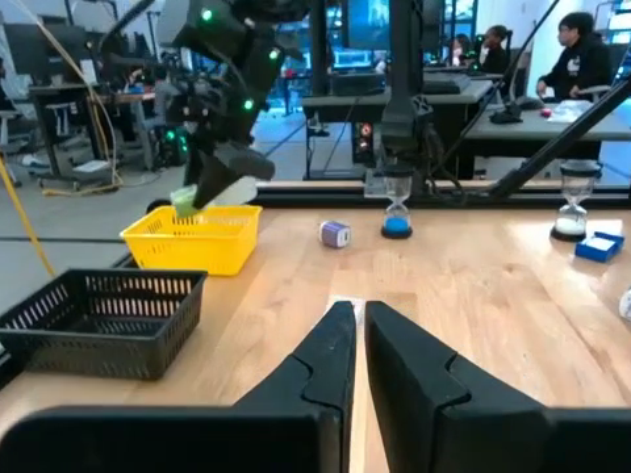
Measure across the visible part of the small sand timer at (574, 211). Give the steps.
True span ≈ 10.4 cm
Endpoints: (570, 240), (581, 161)
Apparent span = √((581 − 570)² + (240 − 161)²) = 80 px
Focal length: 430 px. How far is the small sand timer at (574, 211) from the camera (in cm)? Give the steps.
Depth = focal length × true span / apparent span = 430 × 10.4 / 80 = 55.9 cm
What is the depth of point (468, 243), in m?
0.577
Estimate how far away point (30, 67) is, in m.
3.444
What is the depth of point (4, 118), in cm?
358.8
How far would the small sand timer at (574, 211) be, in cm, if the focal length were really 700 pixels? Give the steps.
Depth = focal length × true span / apparent span = 700 × 10.4 / 80 = 91.0 cm
